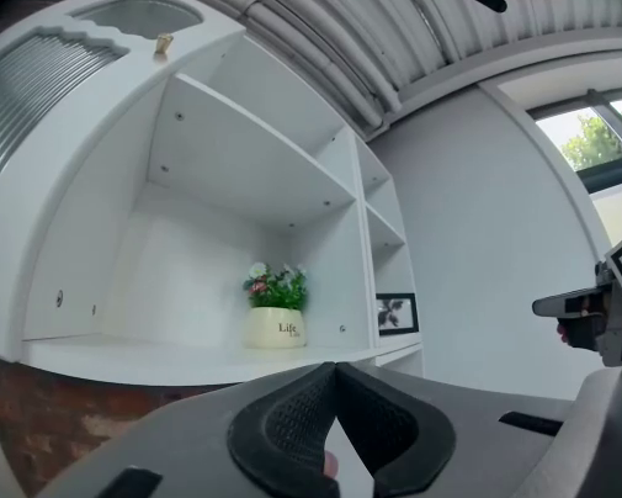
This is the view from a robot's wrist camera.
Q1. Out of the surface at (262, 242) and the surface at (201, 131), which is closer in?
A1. It's the surface at (201, 131).

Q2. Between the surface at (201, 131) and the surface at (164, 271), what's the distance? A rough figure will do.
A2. Roughly 25 cm.

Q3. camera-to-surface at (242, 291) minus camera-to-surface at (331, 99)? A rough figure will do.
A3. I'd say -54 cm.

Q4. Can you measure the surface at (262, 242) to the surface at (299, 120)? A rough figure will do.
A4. Estimated: 39 cm.

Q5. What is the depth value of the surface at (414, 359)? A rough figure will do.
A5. That's 43 cm.

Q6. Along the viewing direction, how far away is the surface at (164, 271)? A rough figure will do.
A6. Around 31 cm.

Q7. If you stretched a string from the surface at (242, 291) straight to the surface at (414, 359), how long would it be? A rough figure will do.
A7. Approximately 50 cm.

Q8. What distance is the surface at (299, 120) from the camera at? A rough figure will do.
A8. Close to 52 cm.

